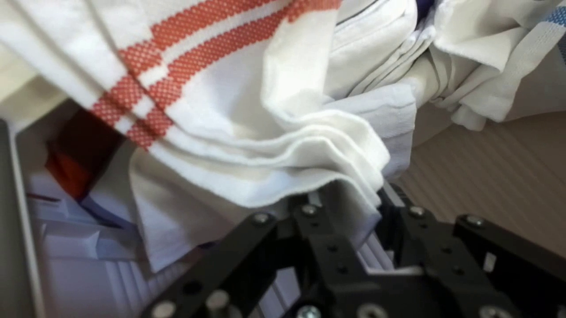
<question>Could you tell me how far apart point (342, 29) and the towel at (248, 119) really are in inches? Number only.</question>
<answer>3.7</answer>
<question>The towel at (248, 119) is how far from the camera in inches? Number only.</question>
<answer>5.5</answer>
<question>Distance, point (511, 128) to point (482, 83) in inches? Number only.</question>
<answer>7.0</answer>
<question>how much further is point (511, 128) than point (342, 29) from the cam
Use inches. Number only.</question>
<answer>6.6</answer>
